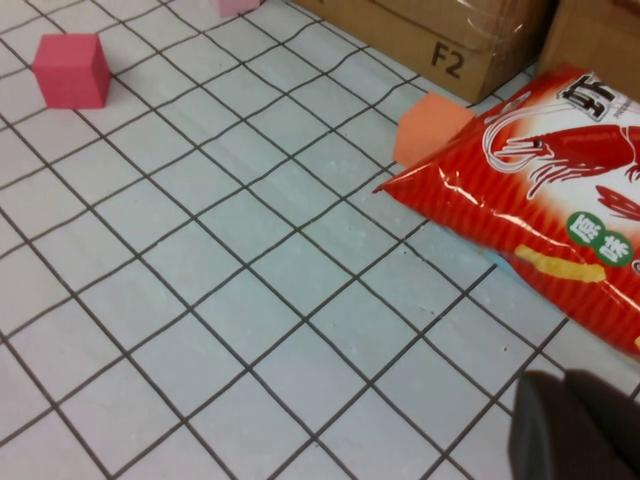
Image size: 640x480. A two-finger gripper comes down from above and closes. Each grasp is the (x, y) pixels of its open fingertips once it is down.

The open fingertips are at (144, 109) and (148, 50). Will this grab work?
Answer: No

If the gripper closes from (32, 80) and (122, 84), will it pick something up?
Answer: Yes

